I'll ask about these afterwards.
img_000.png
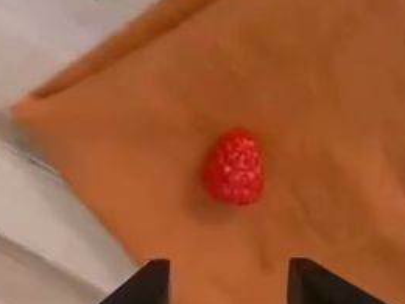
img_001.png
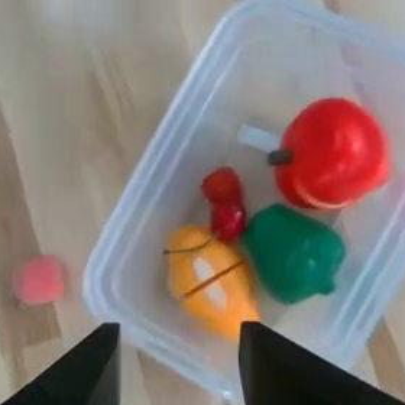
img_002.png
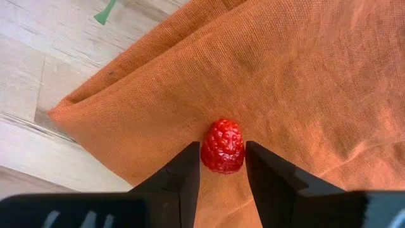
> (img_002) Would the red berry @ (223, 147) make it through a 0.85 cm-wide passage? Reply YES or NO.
NO
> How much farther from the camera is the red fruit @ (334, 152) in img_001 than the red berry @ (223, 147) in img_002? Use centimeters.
13.6
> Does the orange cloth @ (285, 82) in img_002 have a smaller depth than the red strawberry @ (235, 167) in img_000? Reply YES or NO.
YES
